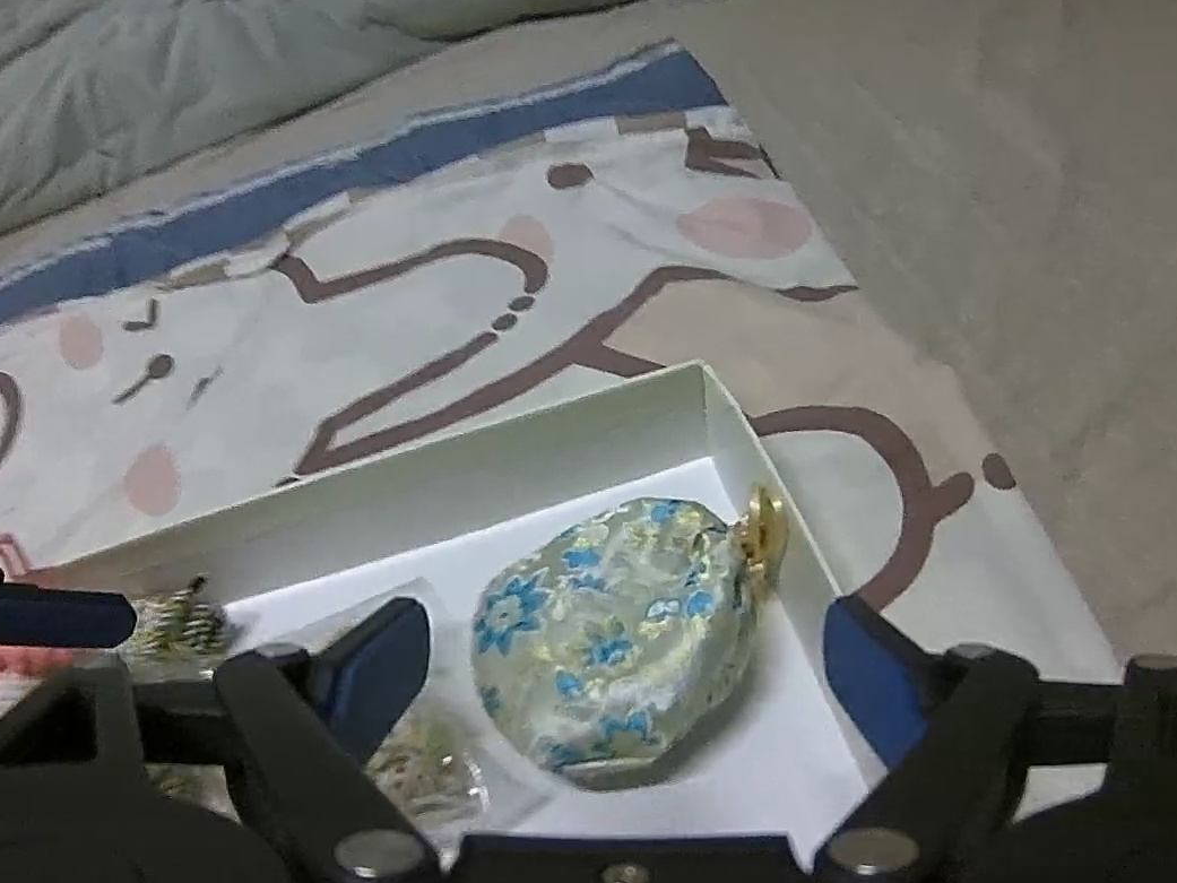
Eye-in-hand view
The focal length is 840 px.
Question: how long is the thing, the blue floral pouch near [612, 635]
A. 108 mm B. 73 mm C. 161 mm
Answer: A. 108 mm

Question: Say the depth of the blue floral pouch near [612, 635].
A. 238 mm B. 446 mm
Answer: A. 238 mm

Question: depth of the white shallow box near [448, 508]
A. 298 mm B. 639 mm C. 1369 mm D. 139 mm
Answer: A. 298 mm

